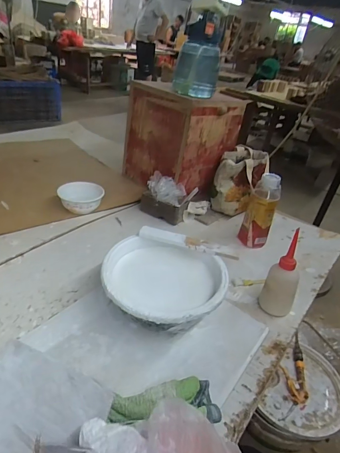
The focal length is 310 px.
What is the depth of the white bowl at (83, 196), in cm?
82.1
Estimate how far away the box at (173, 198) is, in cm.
85.8
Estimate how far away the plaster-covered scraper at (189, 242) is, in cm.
61.3
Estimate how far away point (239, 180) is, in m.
0.891
